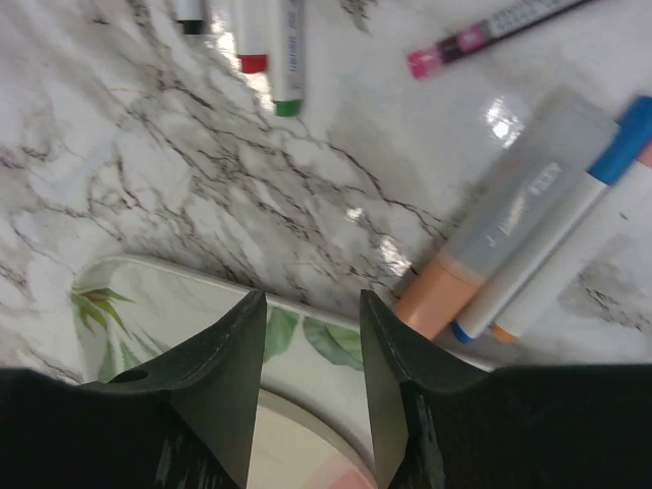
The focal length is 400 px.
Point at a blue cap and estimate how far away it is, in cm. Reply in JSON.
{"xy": [635, 132], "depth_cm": 13.8}
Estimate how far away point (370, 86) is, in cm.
15.8
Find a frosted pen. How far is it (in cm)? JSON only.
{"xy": [548, 158], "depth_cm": 14.9}
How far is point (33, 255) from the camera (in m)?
0.24
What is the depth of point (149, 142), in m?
0.19
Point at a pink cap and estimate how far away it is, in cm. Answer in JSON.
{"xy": [424, 61], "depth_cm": 14.6}
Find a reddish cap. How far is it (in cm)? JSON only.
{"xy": [252, 63], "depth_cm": 15.5}
